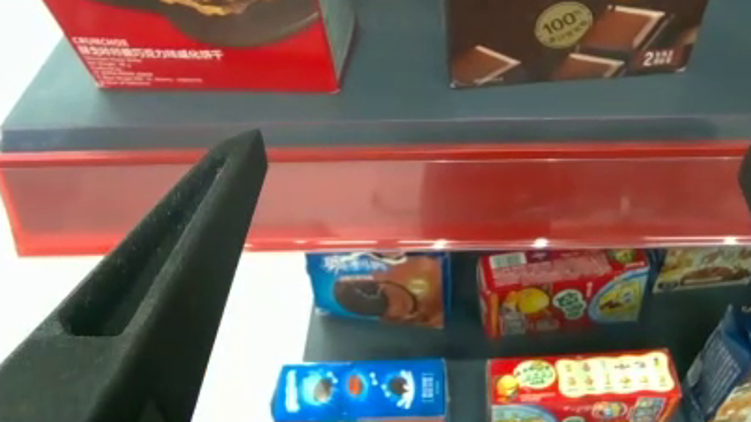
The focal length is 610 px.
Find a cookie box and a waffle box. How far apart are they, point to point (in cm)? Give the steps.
Cookie box: at (352, 407), depth ~ 43.9 cm
Waffle box: at (606, 396), depth ~ 43.8 cm
Difference in the image plane ~ 18.3 cm
Depth difference = 43.9 - 43.8 = 0.1 cm
Straight-line distance = sqrt(difference in the image plane**2 + depth difference**2) = sqrt(18.3**2 + 0.1**2) = 18.3 cm
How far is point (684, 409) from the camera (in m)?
0.49
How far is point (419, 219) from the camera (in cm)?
21.4
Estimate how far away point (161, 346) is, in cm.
8.3
